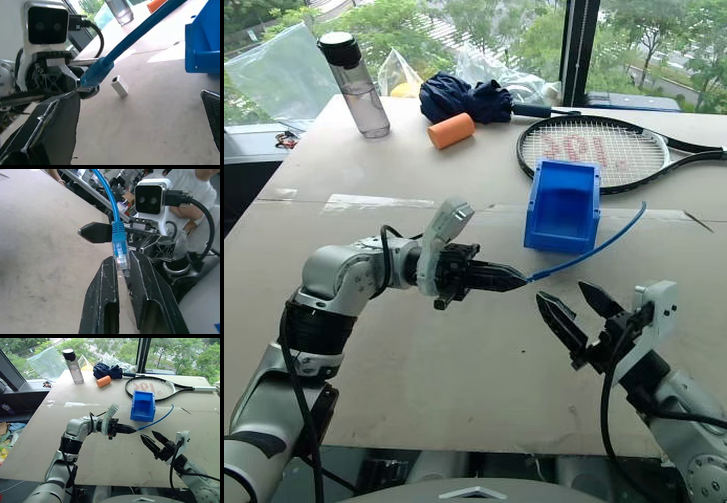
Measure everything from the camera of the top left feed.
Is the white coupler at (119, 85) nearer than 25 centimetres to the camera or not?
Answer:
no
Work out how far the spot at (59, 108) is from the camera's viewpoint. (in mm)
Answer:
74 millimetres
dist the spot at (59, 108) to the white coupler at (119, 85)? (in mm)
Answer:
246 millimetres
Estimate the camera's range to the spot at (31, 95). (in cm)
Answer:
19.1 centimetres
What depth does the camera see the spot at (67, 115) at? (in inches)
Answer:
3.2 inches
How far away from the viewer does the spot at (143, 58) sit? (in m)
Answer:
0.390 metres
